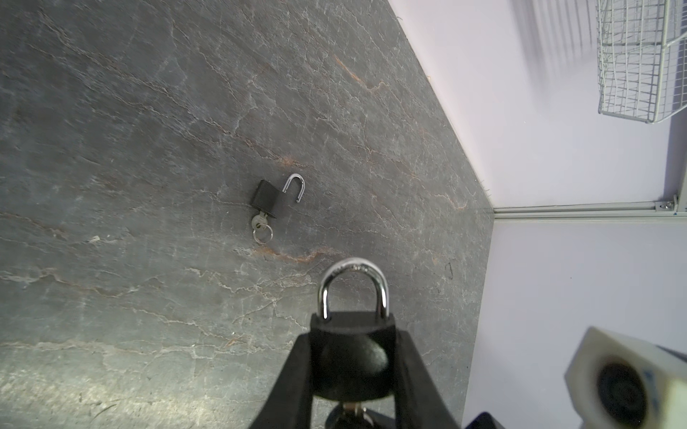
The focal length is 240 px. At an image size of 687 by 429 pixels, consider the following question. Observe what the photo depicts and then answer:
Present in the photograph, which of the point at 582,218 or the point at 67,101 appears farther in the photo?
the point at 582,218

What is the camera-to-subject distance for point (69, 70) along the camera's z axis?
0.172 metres

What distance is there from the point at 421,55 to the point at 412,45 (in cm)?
3.2

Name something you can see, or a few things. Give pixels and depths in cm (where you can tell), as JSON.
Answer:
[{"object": "key", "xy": [353, 408]}, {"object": "black padlock", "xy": [353, 356], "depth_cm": 8.2}]

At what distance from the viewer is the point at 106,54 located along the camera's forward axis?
185 millimetres

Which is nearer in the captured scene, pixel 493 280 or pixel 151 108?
pixel 151 108

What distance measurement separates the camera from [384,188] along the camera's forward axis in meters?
0.410

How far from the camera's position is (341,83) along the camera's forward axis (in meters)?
0.349

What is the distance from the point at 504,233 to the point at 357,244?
648mm

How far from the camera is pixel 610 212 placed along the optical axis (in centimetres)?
65.3

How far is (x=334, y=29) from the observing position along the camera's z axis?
343 mm

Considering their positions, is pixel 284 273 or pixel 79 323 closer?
pixel 79 323

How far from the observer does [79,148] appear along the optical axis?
0.571ft

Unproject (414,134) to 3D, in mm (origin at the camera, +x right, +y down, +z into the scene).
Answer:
(133, -143, 481)

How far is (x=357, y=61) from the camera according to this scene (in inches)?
14.74

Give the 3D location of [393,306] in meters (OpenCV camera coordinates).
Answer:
(0.079, 0.154, 0.417)

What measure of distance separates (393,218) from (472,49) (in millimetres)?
360

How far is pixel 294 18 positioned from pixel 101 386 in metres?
0.383
